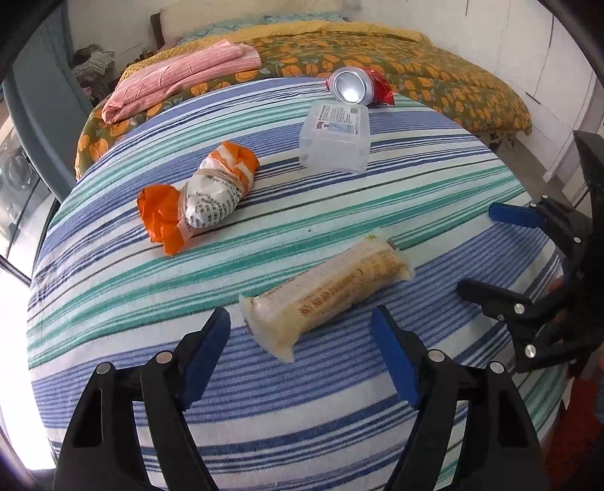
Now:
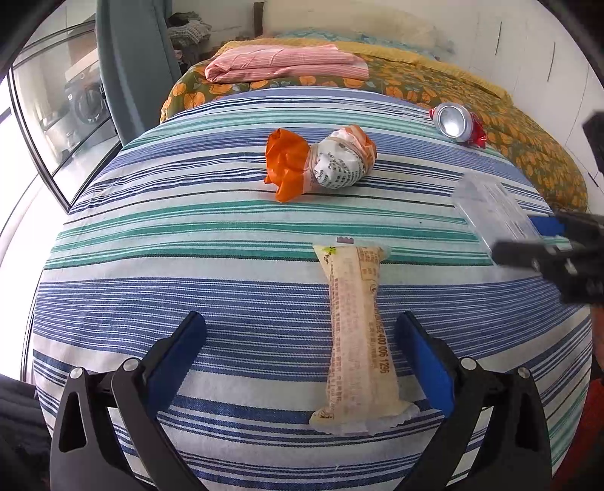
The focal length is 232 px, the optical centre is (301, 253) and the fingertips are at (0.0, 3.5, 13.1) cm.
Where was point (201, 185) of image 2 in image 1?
[110, 255]
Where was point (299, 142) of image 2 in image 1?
[168, 192]
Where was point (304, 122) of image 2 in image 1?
[191, 145]
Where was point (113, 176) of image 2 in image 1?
[47, 263]
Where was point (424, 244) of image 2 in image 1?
[315, 254]
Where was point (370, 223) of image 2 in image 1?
[254, 251]
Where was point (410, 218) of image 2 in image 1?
[298, 229]
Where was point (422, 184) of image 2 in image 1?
[315, 177]
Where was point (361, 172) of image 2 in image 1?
[235, 197]
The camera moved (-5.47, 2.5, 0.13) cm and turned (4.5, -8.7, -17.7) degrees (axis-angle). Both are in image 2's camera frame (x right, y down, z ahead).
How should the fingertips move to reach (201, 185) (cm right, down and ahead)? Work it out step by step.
Match in image 1: (110, 255)
Lens distortion: too large to triangulate
Depth ~ 17.9 cm
Right of the camera ~ -8.5 cm
Down from the camera ~ -5.8 cm
Offset = (right, down, depth) - fingertips = (-8.5, -5.8, 17.9) - (0.0, 3.5, 13.1) = (-8.5, -9.3, 4.8) cm
Is that point where the fingertips would close? no
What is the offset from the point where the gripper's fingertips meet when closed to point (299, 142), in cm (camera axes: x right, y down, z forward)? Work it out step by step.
Match in image 1: (168, 192)
Lens distortion: too large to triangulate
Depth ~ 15.4 cm
Right of the camera ~ -0.1 cm
Down from the camera ~ -8.0 cm
Offset = (right, down, depth) - fingertips = (-0.1, -8.0, 15.4) - (0.0, 3.5, 13.1) = (-0.1, -11.5, 2.3) cm
Is that point where the fingertips would close? no
